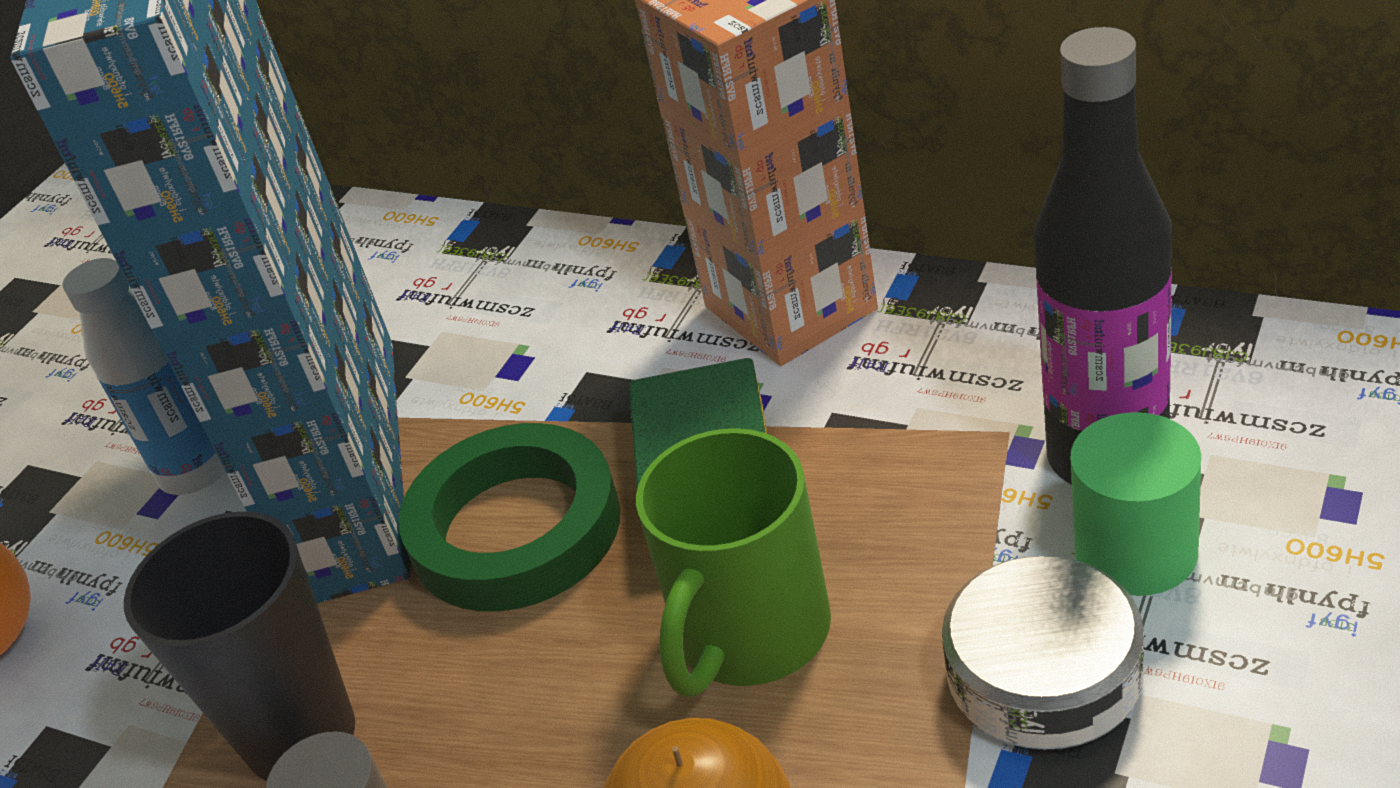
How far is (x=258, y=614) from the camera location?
2.217ft

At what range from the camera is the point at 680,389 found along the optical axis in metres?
0.86

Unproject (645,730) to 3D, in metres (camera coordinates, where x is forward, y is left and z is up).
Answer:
(0.738, 0.025, -0.152)

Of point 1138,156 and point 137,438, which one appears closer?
point 1138,156

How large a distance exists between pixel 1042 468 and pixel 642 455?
20.1cm

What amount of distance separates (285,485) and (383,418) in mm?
111

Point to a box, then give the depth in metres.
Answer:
(233, 260), 0.699 metres

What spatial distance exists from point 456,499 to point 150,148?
273mm

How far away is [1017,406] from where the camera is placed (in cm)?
85.3

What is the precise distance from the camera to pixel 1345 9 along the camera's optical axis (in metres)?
0.92

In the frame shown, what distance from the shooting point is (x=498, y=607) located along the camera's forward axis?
80.7 centimetres

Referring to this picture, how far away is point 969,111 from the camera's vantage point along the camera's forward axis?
1.07m

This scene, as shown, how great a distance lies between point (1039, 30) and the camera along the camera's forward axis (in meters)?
1.01

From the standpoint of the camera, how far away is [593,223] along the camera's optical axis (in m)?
1.05

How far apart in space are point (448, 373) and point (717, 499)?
0.842 ft

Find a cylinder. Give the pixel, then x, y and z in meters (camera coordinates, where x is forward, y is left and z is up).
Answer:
[1137,500], at (0.706, -0.189, -0.046)

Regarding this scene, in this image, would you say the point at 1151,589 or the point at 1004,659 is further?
the point at 1151,589

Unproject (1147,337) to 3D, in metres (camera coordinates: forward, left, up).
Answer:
(0.736, -0.202, 0.025)

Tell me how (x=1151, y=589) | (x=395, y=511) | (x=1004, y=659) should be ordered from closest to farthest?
(x=1004, y=659)
(x=1151, y=589)
(x=395, y=511)
